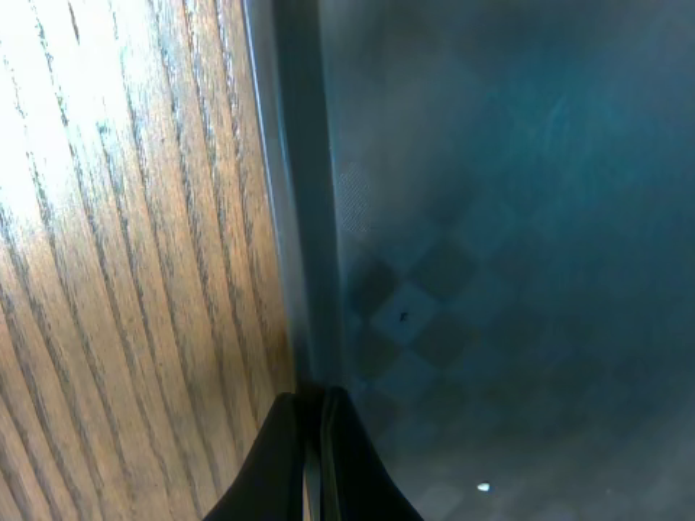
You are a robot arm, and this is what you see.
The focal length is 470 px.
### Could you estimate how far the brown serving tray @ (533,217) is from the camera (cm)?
10.7cm

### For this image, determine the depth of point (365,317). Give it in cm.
10.6cm

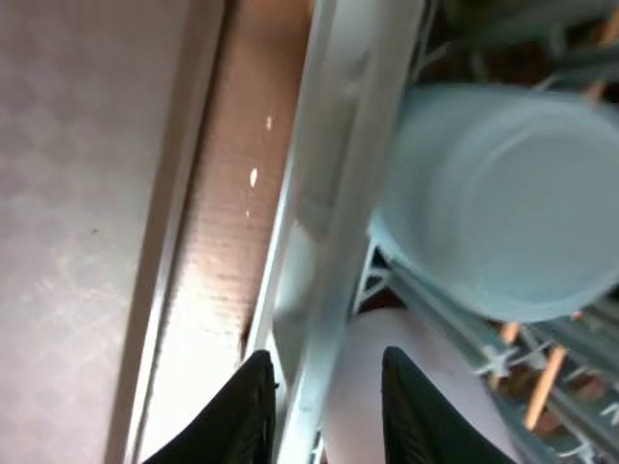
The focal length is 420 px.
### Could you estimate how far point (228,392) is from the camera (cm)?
7.6cm

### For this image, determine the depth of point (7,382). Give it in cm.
19.1cm

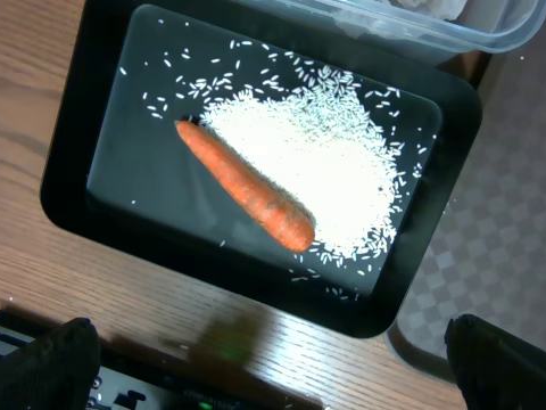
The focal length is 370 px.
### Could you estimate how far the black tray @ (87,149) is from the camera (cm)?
28.9cm

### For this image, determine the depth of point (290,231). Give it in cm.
26.8cm

